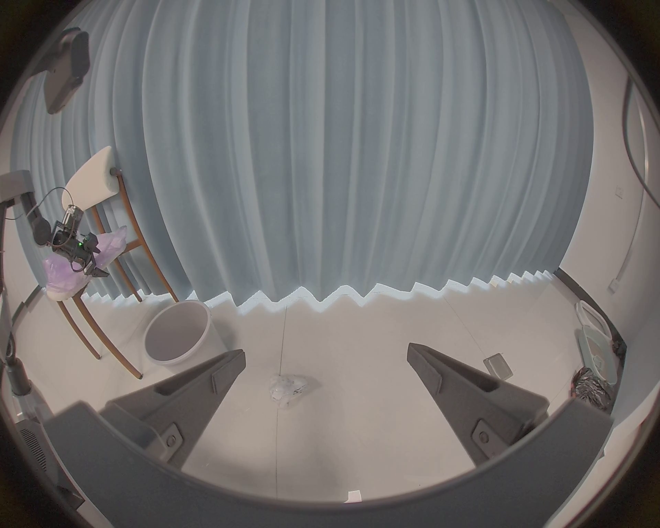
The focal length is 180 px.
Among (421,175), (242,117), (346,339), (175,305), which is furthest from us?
(346,339)

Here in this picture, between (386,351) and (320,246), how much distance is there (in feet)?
1.46

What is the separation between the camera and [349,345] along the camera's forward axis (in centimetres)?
61.6

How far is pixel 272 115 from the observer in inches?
15.99

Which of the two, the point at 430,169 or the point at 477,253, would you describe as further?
the point at 477,253

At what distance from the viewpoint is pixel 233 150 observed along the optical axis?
1.548ft

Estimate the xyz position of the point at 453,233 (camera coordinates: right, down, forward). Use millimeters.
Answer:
(523, -132, 651)

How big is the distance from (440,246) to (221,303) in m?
1.04

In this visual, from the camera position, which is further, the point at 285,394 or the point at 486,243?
the point at 486,243

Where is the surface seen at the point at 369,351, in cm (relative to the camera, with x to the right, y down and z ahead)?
(14.3, 30.9, 59.5)

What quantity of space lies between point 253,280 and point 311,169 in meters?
0.53

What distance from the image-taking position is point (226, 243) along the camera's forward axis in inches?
23.54

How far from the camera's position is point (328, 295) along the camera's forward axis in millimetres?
782

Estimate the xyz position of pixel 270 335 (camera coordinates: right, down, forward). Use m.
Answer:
(-0.232, 0.274, 0.650)

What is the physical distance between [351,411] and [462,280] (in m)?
0.82

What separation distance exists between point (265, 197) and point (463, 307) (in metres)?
0.98

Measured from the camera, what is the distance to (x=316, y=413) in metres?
0.42

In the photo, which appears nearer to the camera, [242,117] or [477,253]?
[242,117]

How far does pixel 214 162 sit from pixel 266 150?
0.612 ft

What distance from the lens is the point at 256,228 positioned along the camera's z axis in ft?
1.83

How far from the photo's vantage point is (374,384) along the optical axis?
1.618 ft

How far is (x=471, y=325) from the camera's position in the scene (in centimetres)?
64.3

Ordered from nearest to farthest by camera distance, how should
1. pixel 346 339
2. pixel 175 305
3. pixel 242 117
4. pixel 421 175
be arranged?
pixel 242 117 < pixel 175 305 < pixel 421 175 < pixel 346 339
